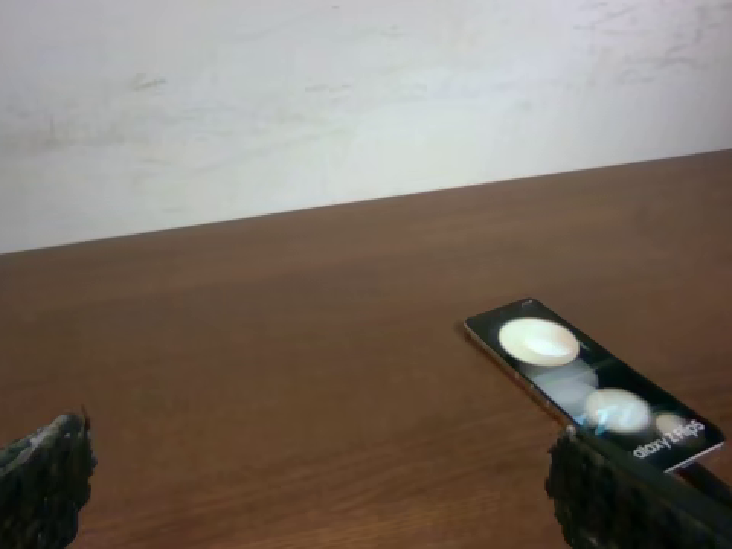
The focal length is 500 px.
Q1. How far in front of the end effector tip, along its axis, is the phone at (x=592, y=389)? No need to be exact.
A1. approx. 0.19 m

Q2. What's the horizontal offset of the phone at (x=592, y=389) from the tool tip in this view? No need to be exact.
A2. right: 0.17 m

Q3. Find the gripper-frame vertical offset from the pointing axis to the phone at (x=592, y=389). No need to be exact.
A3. down: 0.14 m

